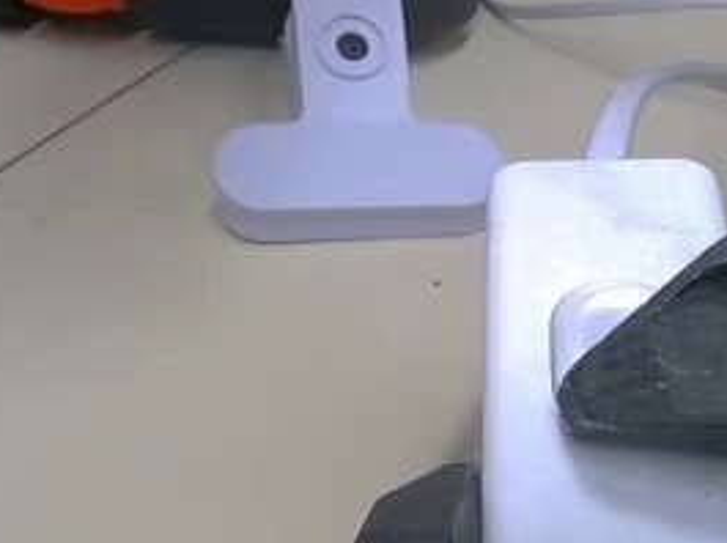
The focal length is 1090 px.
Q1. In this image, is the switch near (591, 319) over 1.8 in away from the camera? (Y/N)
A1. Y.

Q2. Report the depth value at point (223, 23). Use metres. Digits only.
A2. 0.36

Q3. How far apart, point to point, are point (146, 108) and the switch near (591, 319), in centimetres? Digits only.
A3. 27

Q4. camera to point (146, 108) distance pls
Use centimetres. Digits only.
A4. 35

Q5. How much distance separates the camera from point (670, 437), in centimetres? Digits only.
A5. 8

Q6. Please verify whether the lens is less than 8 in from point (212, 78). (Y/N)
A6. N.

